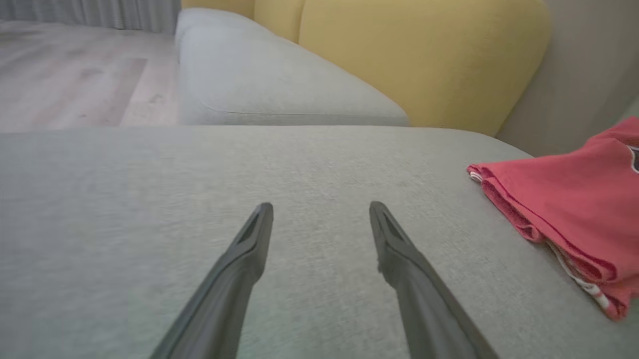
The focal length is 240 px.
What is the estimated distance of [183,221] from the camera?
0.159m

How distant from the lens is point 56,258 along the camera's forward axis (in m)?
0.124

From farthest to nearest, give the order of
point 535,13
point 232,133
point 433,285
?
1. point 535,13
2. point 232,133
3. point 433,285

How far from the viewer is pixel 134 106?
111.3 centimetres

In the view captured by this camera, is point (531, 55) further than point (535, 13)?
Yes

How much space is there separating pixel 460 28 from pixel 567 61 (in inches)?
12.99

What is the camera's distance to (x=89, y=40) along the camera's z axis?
6.404ft

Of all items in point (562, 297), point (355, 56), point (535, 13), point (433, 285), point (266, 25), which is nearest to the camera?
point (433, 285)

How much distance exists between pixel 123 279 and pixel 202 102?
42.1 centimetres

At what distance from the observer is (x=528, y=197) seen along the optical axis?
238mm

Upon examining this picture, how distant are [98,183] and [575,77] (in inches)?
39.15

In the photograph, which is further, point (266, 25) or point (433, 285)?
point (266, 25)

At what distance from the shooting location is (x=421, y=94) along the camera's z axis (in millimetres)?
687

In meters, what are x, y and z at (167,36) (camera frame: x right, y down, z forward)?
(-1.652, -1.680, 2.568)

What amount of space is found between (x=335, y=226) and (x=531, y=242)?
18.9 centimetres

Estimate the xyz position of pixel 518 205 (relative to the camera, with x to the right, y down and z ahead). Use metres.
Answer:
(0.195, 0.015, 0.233)

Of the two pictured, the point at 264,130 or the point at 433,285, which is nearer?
the point at 433,285

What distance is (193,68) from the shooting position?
0.615m

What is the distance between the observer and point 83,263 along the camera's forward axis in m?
0.125

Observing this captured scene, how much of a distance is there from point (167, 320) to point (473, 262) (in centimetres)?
20.0

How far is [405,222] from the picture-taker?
201 millimetres

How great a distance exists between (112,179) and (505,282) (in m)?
0.303

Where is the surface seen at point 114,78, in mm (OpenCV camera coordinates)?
(-1181, -646, 1352)
